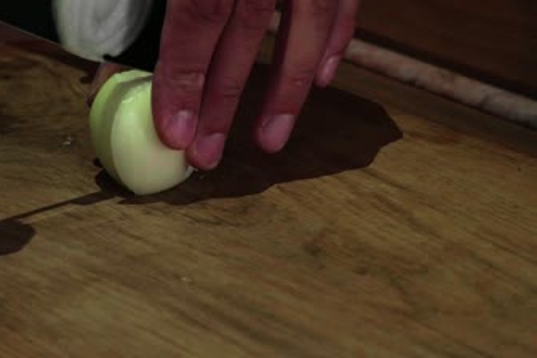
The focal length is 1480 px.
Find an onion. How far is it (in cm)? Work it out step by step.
Pixel: (133, 136)
Endpoints: (109, 79), (157, 190)
Size in the image = sqrt((157 - 109)**2 + (190 - 79)**2) = 121 px
Physical size ~ 5.2 cm
Distance = focal length * physical size / size in the image = 1480 * 5.2 / 121 = 63.6 cm
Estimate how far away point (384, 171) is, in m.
0.667
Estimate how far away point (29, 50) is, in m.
0.765
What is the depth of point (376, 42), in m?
0.790
